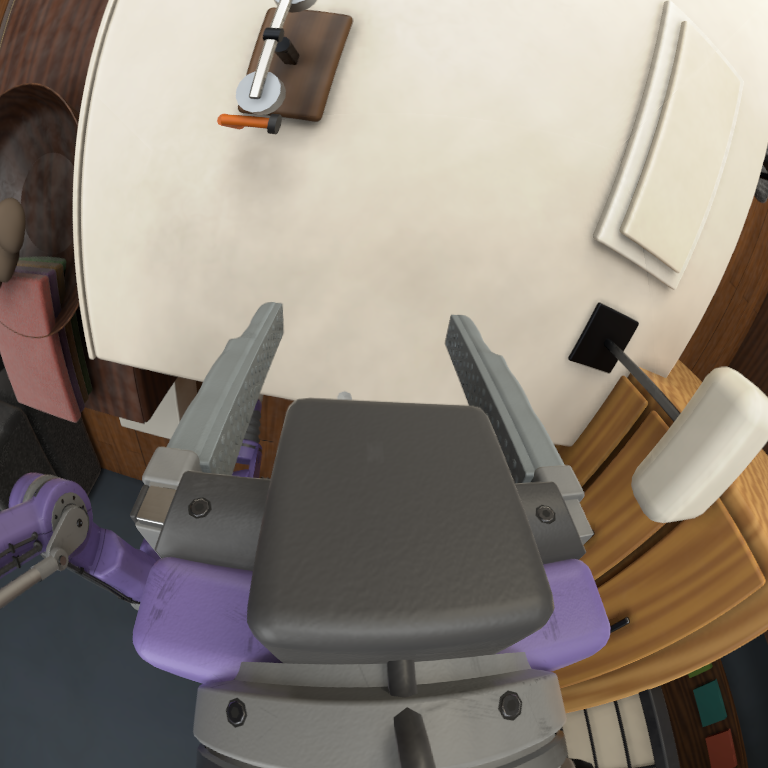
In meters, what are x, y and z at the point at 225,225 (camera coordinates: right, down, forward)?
(-0.216, -0.216, 0.403)

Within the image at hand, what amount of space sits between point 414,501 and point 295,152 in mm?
455

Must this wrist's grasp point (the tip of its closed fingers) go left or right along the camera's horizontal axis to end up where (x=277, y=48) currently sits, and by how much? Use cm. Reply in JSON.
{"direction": "left", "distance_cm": 10.0}

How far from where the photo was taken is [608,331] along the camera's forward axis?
51.8cm

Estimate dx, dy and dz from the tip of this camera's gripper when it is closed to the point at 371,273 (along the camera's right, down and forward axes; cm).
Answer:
(-0.9, -12.3, 29.6)

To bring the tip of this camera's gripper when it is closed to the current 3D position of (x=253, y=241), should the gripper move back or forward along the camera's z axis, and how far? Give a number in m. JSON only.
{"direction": "forward", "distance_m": 0.256}

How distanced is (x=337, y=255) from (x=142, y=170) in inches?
12.69

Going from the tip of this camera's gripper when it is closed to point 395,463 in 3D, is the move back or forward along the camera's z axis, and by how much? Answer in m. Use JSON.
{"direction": "back", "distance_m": 0.124}

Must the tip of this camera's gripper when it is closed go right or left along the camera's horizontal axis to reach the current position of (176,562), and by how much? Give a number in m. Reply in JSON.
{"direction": "left", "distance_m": 0.026}

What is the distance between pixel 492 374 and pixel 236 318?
1.514ft

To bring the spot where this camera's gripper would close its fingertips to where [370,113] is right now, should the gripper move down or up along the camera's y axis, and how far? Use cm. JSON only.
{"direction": "up", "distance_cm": 30.2}

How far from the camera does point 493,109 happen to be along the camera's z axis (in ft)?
1.08

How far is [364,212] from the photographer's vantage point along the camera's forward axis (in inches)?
16.17

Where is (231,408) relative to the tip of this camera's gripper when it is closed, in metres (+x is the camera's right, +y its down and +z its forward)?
(-0.036, 0.037, -0.072)

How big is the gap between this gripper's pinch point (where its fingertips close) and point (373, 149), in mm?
327

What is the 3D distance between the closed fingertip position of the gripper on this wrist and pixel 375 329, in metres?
0.35

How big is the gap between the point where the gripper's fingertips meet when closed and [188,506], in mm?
126

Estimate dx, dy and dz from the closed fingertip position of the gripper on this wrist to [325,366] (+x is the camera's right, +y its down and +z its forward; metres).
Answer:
(-0.085, 0.002, 0.382)

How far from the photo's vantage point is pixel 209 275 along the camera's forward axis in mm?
443

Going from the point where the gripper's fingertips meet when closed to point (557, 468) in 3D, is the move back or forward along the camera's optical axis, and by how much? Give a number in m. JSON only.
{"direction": "back", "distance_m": 0.082}
